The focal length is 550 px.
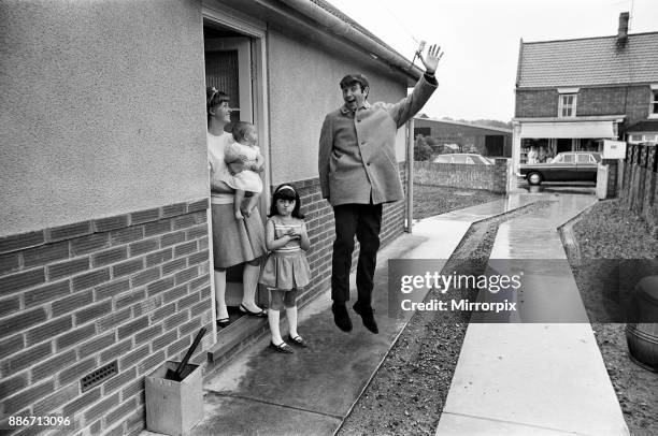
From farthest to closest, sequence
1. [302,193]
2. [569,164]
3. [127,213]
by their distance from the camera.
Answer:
[569,164]
[302,193]
[127,213]

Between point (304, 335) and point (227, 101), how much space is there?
2.08m

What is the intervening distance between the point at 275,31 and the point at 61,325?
337cm

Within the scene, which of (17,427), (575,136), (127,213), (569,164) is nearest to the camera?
(17,427)

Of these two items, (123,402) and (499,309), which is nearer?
(123,402)

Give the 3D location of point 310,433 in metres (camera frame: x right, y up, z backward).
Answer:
(-0.11, -1.24, -3.17)

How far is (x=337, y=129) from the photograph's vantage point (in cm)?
430

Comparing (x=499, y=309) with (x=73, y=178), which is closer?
(x=73, y=178)

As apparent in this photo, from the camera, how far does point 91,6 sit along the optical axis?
2.72m

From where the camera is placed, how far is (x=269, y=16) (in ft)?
15.2

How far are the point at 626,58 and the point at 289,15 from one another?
33.3 m

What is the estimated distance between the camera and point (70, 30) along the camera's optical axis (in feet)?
8.53

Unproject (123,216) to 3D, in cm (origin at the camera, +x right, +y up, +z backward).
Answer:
(-110, 1, -295)

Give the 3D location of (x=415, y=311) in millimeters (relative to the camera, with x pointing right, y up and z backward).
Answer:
(875, -952, -5574)

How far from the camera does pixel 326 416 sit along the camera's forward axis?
11.0 ft

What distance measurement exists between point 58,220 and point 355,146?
7.56 feet

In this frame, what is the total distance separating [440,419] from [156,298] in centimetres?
190

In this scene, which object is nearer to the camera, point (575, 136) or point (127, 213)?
point (127, 213)

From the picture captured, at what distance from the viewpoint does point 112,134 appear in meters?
2.88

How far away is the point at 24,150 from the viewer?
2.36 meters

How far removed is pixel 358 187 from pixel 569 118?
3062 cm

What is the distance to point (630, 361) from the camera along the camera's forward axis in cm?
459

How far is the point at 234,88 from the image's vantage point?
16.0 feet
